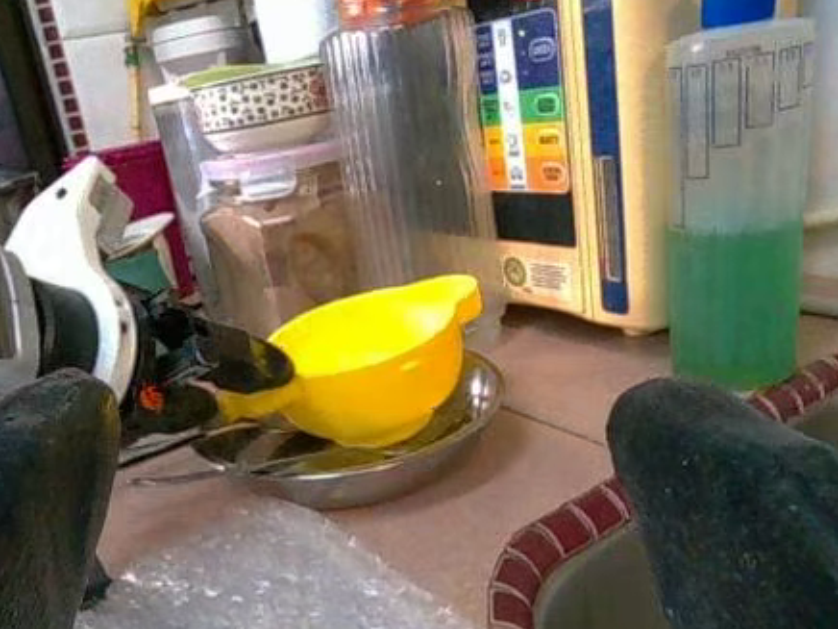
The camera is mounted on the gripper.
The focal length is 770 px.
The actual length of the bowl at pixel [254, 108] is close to 0.086 m.
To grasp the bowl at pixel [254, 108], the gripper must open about 0.052 m.
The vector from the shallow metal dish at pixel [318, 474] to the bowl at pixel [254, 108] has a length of 0.260 m.
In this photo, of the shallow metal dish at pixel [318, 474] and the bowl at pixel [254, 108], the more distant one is the bowl.
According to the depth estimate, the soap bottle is 0.331 m from the camera.
